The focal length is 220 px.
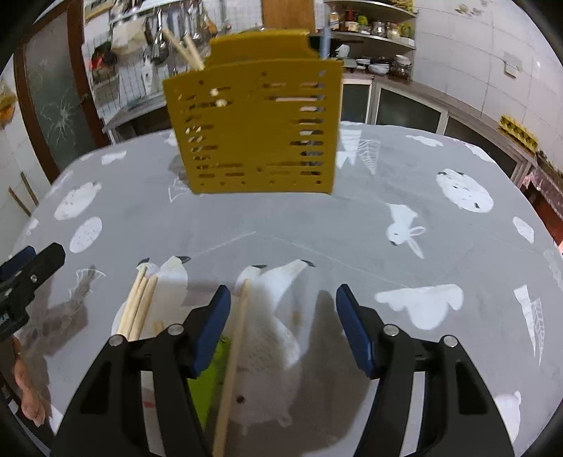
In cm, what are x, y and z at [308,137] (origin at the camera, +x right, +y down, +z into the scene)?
(2.3, -8.1, 17.5)

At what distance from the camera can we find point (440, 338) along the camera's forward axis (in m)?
0.109

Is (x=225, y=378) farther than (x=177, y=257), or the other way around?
(x=177, y=257)

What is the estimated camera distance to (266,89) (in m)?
0.144

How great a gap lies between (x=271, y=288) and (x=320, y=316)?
3.9cm

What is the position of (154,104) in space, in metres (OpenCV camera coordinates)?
(-0.534, -0.526, 0.675)

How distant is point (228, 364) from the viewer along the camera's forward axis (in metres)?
0.111

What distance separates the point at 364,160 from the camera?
0.834 ft

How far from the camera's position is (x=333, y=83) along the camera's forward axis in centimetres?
13.8

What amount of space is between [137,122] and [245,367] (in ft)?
3.598

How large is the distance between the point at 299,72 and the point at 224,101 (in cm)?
6.5

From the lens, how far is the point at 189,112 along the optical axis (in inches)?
6.18

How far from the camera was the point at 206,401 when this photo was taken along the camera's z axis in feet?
0.288

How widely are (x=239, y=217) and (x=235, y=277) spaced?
0.063 metres

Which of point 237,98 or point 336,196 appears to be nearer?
point 237,98

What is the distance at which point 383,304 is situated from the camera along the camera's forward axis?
0.133 metres

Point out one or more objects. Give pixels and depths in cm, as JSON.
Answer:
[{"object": "yellow slotted utensil holder", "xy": [253, 127], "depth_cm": 16.9}, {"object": "single wooden chopstick", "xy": [236, 338], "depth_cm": 12.3}]
